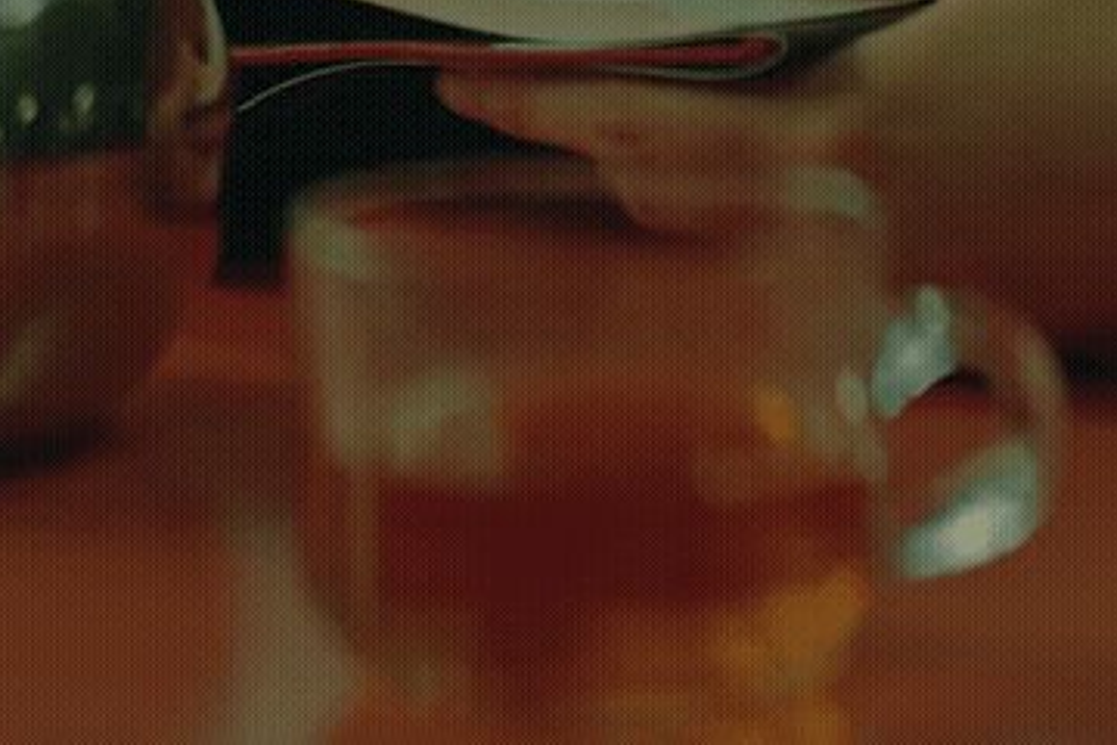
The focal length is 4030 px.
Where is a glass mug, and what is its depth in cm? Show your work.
Location: (631, 433)
Edges: (308, 420), (1053, 457)
Size in pixels = sqrt((1053 - 308)**2 + (457 - 420)**2) = 746 px
Physical size ~ 10.0 cm
Depth = focal length * physical size / size in pixels = 4030 * 10.0 / 746 = 54.0 cm
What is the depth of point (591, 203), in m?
0.553
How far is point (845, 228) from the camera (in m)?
0.547
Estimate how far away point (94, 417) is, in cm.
66.0
